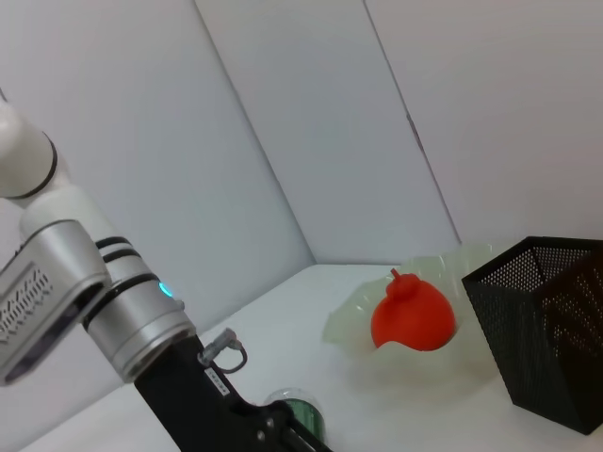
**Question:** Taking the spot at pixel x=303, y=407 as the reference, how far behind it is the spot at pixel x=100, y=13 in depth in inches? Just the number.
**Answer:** 17.3

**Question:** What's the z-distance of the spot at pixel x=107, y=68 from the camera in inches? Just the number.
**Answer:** 35.8

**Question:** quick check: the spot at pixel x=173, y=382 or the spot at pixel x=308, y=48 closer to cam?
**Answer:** spot at pixel x=173, y=382

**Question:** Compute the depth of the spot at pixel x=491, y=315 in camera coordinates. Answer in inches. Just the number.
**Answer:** 16.0

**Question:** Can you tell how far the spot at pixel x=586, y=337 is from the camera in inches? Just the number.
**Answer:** 14.7

